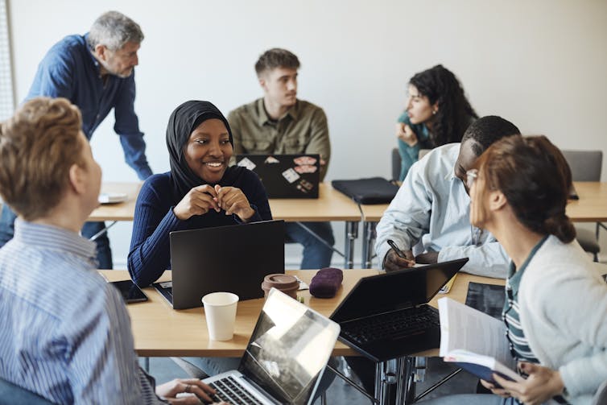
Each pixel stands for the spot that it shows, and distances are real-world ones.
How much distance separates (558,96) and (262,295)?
126 inches

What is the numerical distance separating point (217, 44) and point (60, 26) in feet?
3.33

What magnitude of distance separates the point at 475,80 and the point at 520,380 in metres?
3.22

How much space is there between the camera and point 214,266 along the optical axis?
65.2 inches

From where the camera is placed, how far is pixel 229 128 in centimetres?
210

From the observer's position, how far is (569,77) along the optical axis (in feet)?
13.6

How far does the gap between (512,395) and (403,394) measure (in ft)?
1.40

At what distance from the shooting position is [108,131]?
407 centimetres

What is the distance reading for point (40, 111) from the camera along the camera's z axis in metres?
1.03

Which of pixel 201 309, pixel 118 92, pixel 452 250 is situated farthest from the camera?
pixel 118 92

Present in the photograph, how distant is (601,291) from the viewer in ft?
3.88

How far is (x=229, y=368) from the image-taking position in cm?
176

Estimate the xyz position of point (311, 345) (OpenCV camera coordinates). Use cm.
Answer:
(2, 31, 131)

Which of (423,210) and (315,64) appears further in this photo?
(315,64)

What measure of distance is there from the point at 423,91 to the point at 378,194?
82 centimetres

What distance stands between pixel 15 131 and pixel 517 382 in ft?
3.43

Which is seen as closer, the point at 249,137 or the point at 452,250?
the point at 452,250

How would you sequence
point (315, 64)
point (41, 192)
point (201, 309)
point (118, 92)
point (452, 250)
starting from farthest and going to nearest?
point (315, 64)
point (118, 92)
point (452, 250)
point (201, 309)
point (41, 192)

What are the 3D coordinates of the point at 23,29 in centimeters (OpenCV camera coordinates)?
(-180, -112, 391)

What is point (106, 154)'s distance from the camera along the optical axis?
4.11m

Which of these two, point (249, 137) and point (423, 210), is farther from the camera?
point (249, 137)

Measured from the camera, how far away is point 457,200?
220cm

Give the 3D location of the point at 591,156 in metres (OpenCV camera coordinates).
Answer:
(1.72, -0.27, 3.62)
